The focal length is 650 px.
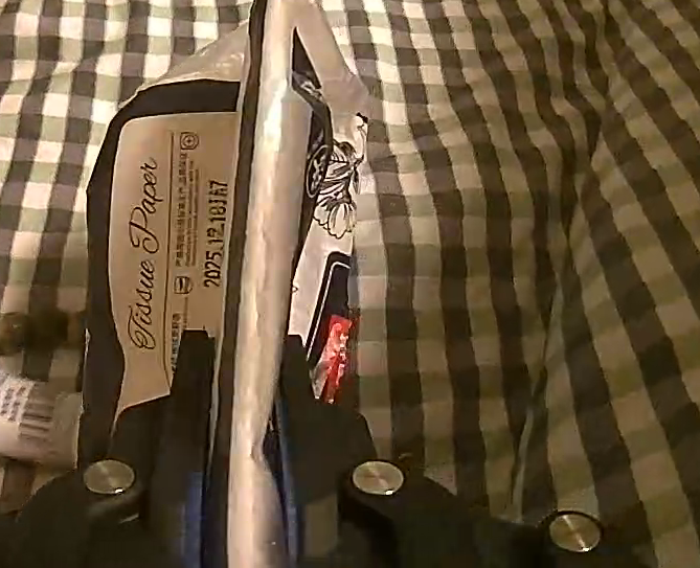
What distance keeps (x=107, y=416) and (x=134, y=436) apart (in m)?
0.052

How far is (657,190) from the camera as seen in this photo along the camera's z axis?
17.9cm

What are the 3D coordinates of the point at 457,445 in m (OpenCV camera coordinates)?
(0.033, 0.048, 0.188)

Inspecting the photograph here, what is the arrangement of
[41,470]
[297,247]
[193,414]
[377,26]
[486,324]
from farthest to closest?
[377,26], [486,324], [41,470], [297,247], [193,414]

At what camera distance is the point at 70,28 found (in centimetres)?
22.6

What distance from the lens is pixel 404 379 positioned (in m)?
0.194

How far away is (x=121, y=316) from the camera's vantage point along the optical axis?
13.3 cm

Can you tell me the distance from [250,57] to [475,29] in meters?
0.180

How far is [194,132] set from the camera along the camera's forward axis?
0.133 meters

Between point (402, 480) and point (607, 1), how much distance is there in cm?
28.1

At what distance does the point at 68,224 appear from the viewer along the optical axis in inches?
7.86

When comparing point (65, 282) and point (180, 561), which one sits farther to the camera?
point (65, 282)

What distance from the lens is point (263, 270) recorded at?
0.104 m

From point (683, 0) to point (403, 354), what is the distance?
190 millimetres

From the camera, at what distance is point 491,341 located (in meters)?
0.204

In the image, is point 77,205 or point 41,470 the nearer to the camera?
point 41,470

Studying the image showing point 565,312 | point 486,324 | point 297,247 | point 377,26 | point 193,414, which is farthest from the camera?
point 377,26

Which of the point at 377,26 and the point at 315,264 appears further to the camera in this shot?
the point at 377,26

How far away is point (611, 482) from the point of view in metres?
0.136

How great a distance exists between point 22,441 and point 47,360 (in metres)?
0.035

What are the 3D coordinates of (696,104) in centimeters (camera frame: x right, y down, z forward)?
(12.1, -5.5, 19.2)

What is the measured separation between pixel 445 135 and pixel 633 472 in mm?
141

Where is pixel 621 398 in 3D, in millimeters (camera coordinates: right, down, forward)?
(67, 29, 148)
